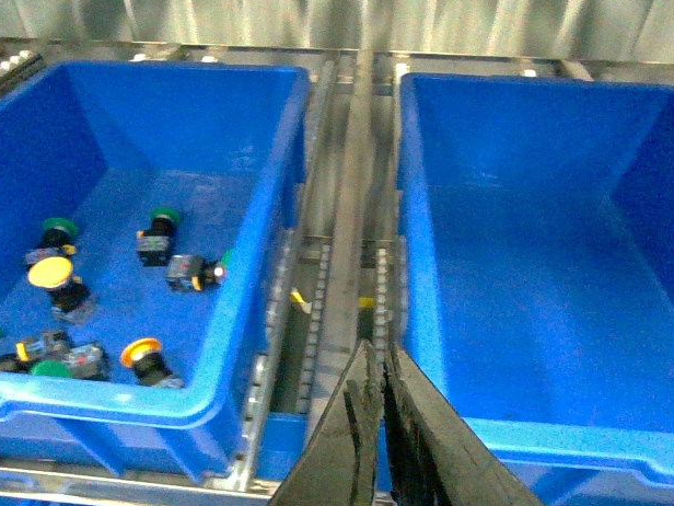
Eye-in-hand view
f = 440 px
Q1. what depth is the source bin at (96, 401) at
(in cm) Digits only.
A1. 25.4

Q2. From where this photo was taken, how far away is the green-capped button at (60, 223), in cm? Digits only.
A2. 57.1

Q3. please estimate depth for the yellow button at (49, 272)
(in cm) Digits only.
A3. 46.3

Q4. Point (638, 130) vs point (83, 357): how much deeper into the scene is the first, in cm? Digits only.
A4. 20.2

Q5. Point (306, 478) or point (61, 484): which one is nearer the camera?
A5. point (306, 478)

